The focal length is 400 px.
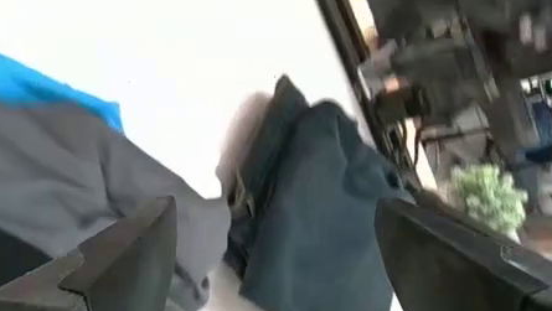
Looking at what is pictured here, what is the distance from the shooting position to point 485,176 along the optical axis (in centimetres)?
78.2

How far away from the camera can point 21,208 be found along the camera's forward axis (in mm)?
227

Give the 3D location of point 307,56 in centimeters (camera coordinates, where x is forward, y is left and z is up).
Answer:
(56.2, -4.1, 13.8)

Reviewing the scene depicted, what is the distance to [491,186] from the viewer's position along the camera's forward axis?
2.503ft

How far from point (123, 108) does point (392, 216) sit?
272 mm

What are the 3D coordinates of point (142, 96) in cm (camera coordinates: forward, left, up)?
(33.5, 11.6, 5.1)

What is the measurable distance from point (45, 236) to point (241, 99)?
0.828 feet

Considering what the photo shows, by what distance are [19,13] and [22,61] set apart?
36mm

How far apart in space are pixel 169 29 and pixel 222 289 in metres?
0.249

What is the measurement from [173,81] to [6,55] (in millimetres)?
142

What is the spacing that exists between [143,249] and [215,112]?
33.1 centimetres

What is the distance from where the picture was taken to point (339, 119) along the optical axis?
46.1 centimetres

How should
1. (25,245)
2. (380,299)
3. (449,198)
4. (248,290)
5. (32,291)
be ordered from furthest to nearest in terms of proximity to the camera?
1. (449,198)
2. (380,299)
3. (248,290)
4. (25,245)
5. (32,291)

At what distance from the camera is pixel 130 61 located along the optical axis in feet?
1.088

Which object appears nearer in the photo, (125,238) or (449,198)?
(125,238)

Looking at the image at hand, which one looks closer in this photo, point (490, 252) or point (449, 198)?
point (490, 252)

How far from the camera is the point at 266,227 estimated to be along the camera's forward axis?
35.5cm

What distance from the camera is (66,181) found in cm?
24.4

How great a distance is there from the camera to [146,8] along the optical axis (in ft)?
1.162

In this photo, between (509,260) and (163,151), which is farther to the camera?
(163,151)

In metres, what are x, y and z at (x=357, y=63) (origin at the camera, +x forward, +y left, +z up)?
(0.656, -0.129, 0.148)

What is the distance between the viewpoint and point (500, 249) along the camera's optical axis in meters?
0.078

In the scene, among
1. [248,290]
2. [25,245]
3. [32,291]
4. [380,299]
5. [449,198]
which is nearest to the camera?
[32,291]
